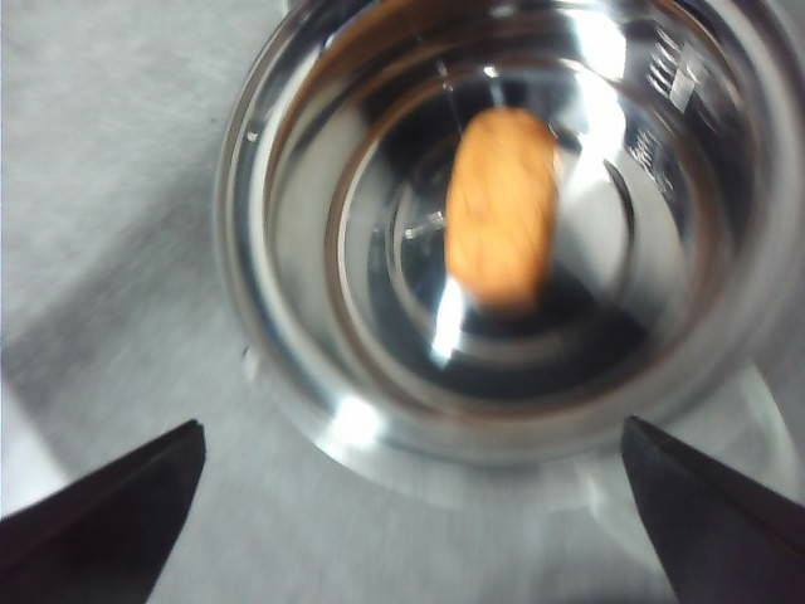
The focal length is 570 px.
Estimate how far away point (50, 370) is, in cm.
41.7
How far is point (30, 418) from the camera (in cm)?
41.3
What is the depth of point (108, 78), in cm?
46.0
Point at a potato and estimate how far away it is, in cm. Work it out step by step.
Location: (503, 208)
Opposite edges: (498, 308), (505, 107)
Span in pixels = √((505 − 498)² + (308 − 107)²) = 201 px
True span ≈ 9.8 cm
Distance from the camera = focal length × true span ÷ span in pixels = 570 × 9.8 ÷ 201 = 27.8 cm
